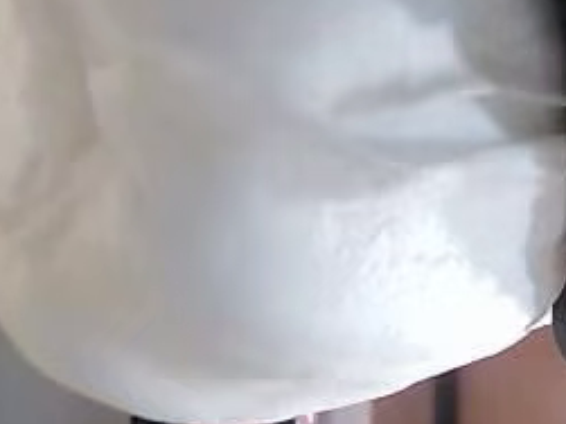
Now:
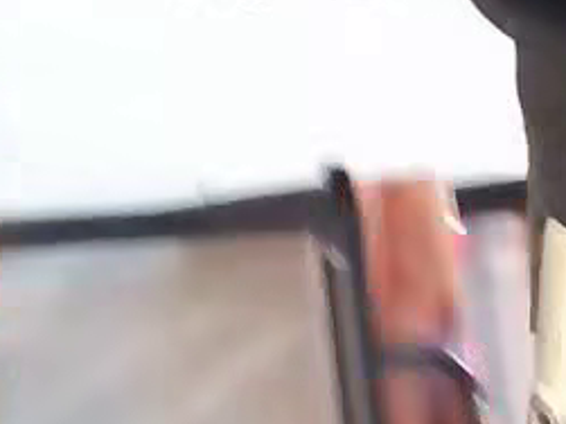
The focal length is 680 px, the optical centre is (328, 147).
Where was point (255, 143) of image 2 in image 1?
out of view
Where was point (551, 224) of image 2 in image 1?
on the gripper
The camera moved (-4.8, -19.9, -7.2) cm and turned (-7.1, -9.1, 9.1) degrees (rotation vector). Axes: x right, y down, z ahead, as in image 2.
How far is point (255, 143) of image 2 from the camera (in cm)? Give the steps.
Same point in image 1: out of view, so can't triangulate
Depth ≈ 73.6 cm
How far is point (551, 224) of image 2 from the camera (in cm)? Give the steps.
Same point in image 1: it moves with the camera, so can't triangulate
Depth ≈ 8.4 cm
